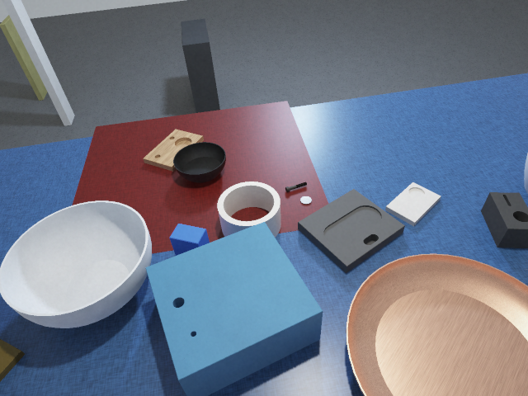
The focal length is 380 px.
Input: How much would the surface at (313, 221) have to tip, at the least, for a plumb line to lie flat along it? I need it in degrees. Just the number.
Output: 90
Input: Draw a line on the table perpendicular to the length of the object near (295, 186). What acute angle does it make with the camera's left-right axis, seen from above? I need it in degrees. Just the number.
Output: 72
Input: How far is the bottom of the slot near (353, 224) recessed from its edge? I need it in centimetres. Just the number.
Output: 0.3
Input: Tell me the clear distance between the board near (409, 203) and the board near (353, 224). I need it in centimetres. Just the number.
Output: 1.6
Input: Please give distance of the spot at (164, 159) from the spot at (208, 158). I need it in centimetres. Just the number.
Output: 8.3
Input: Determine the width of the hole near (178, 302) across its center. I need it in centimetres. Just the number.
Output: 1.3
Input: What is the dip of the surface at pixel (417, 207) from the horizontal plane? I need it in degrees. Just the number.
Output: 0
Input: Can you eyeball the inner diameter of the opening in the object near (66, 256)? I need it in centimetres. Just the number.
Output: 17.4
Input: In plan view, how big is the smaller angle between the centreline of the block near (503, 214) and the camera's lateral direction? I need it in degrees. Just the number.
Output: 85
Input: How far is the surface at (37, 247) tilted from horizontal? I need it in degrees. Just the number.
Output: 75
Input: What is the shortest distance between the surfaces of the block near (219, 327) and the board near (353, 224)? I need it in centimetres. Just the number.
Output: 6.3
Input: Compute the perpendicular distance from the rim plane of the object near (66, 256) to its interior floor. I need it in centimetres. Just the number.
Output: 7.7
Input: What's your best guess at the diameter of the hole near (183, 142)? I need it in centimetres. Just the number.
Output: 3.4
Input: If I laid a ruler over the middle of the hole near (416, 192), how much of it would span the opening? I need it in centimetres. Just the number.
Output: 2.5
